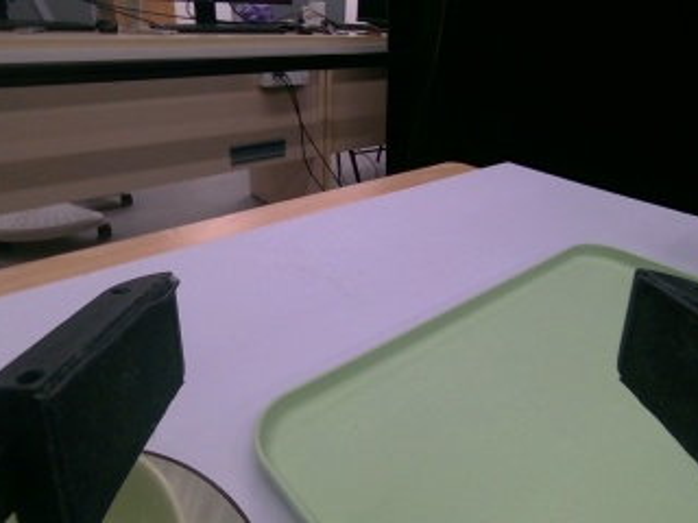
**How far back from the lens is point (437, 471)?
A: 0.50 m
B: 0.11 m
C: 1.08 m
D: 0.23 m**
D

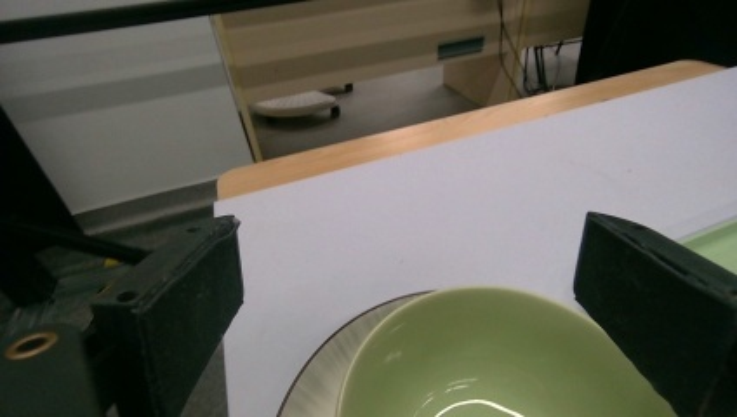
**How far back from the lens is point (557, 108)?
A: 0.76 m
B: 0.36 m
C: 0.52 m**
C

